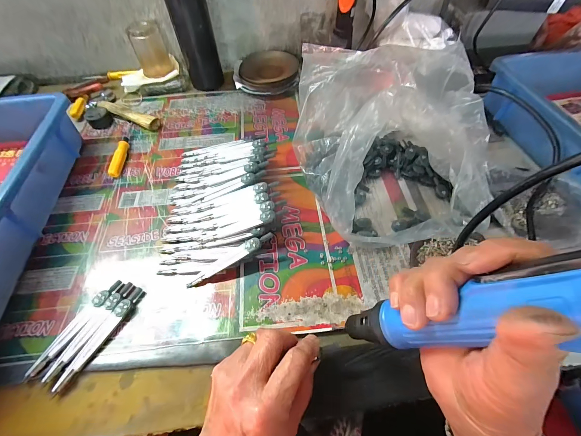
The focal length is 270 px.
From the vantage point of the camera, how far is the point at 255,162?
0.368 metres

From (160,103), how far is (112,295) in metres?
0.384

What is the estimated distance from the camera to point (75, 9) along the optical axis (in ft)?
1.558

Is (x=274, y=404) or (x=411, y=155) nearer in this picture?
(x=274, y=404)

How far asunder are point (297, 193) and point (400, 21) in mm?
391

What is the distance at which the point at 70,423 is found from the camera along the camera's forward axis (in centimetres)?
24.5

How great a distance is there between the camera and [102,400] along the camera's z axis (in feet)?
0.836

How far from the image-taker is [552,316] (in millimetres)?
101

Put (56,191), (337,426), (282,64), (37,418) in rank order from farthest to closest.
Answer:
(337,426), (282,64), (56,191), (37,418)

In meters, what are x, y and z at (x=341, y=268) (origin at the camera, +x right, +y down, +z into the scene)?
(0.060, 0.060, 0.321)

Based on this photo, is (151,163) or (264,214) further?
(151,163)

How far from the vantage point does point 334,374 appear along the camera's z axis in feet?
0.834

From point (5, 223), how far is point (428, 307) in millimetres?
412

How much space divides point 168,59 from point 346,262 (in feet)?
1.733

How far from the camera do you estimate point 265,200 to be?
0.334 metres

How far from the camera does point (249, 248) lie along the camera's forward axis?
0.309 metres

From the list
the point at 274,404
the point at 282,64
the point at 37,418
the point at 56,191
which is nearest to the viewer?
the point at 274,404

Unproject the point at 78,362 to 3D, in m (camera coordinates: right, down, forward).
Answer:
(-0.206, 0.141, 0.265)

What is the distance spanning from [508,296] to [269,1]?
605 mm

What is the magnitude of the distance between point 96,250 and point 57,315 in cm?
8.0

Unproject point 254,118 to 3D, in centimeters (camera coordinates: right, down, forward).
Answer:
(-6.4, -18.0, 48.9)

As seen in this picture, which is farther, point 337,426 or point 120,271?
point 337,426

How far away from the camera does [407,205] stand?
1.211 feet
